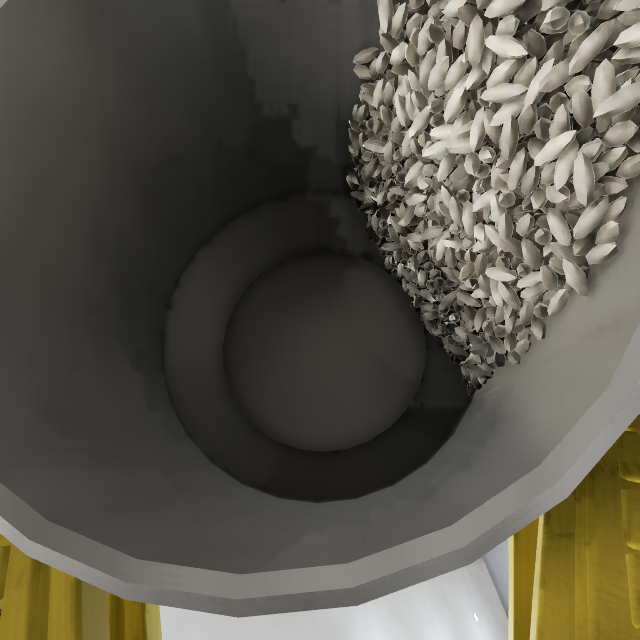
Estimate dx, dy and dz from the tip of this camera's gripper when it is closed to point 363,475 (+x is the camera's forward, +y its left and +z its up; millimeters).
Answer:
(4, -14, -36)

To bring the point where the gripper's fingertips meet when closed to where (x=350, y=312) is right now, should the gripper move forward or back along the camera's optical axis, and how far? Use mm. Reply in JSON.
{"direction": "forward", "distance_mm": 32}

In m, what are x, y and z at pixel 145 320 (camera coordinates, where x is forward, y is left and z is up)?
(0.148, 0.052, 0.000)

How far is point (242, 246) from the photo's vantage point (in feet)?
0.581

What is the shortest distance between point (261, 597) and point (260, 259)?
0.142m

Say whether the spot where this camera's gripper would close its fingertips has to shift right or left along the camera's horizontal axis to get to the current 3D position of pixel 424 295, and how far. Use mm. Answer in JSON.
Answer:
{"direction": "right", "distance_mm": 31}

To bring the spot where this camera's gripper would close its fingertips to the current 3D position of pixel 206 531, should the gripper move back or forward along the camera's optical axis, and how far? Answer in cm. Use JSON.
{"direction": "back", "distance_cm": 7.1}

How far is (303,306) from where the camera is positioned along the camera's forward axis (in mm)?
180

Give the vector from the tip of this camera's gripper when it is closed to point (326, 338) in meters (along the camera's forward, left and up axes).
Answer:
(0.030, -0.003, 0.005)

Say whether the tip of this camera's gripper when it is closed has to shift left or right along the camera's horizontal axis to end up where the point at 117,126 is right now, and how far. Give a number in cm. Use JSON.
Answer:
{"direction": "left", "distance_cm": 4.4}

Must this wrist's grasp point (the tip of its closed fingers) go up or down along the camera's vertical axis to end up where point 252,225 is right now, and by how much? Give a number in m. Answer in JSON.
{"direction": "up", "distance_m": 0.045}

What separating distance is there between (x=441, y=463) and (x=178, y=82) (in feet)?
0.351

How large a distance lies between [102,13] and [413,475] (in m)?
0.125

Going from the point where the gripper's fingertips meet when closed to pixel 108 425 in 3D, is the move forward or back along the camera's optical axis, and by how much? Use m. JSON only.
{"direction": "back", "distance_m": 0.044}

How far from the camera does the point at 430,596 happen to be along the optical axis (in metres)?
4.730

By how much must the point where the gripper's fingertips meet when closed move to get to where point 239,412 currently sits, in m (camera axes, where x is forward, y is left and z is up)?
(0.024, 0.027, -0.020)

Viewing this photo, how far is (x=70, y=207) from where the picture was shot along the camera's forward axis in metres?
0.107

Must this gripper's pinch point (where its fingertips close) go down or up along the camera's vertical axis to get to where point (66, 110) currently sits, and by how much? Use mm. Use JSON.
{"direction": "up", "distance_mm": 52}

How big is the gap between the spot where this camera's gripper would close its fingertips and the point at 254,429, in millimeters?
40

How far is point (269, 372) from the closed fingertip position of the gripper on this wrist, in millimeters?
33
